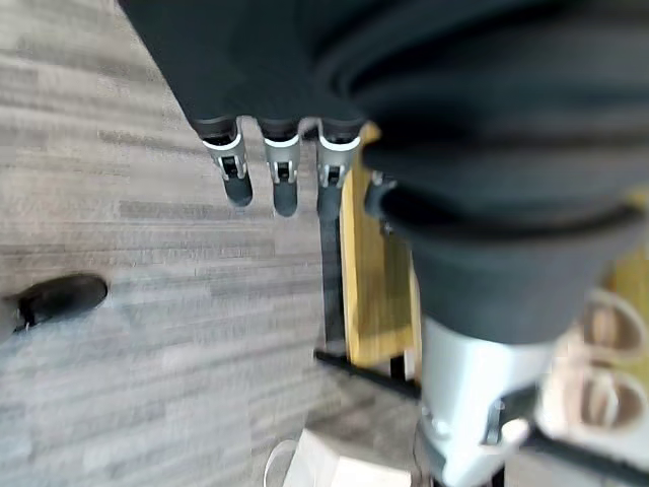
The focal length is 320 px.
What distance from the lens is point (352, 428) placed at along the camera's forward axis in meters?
0.864

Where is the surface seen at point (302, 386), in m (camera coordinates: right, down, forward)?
(-0.069, 0.296, 0.759)

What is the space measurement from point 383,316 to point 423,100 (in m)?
0.742

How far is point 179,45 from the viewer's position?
0.199 ft

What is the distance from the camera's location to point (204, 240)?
61.8cm

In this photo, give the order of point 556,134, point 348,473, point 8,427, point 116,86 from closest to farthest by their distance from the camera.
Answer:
1. point 556,134
2. point 8,427
3. point 116,86
4. point 348,473

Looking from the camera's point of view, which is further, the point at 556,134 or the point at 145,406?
the point at 145,406

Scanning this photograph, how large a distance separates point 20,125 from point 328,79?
2.074 ft

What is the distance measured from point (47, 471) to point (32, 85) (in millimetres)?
592

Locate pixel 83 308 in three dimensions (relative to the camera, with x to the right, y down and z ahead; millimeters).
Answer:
(-385, 72, 492)

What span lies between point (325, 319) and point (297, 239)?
0.213 meters

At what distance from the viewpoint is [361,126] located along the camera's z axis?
0.099 metres

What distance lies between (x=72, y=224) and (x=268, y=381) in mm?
469

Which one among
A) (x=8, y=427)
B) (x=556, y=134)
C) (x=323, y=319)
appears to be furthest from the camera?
(x=323, y=319)

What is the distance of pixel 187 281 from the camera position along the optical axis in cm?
60.3

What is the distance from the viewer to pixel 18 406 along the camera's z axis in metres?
0.464

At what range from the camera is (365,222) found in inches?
28.54

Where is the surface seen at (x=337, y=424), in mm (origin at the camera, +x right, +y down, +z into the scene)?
(14, 423, 829)

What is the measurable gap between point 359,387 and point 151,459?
50.6 centimetres

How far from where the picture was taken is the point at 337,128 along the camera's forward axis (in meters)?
0.102

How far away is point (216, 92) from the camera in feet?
0.258

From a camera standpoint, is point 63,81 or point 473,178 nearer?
point 473,178
